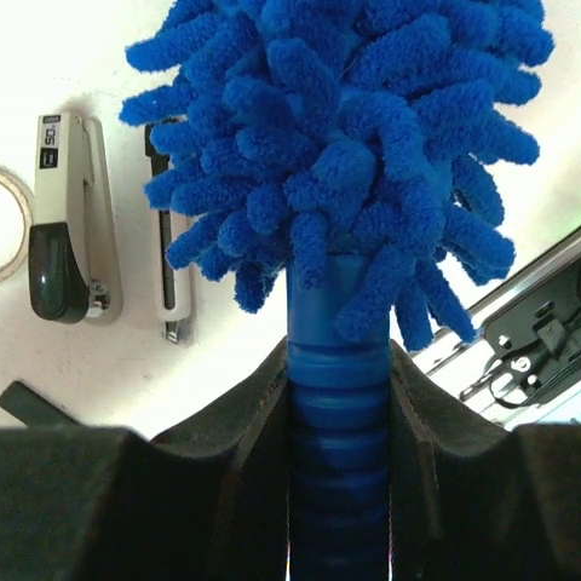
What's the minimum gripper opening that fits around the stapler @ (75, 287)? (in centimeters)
about 5.2 cm
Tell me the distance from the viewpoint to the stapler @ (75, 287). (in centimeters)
about 31.6 cm
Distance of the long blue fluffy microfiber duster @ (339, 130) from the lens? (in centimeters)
about 9.6 cm
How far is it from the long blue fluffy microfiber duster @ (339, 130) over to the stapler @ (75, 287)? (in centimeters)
about 28.5 cm
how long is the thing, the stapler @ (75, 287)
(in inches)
about 5.7 in
